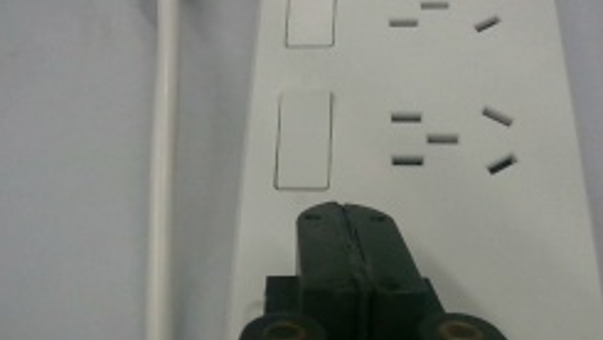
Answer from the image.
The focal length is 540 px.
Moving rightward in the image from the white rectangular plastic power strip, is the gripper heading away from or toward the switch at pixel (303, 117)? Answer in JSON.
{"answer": "away from"}
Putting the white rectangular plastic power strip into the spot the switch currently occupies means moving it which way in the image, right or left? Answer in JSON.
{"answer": "left"}
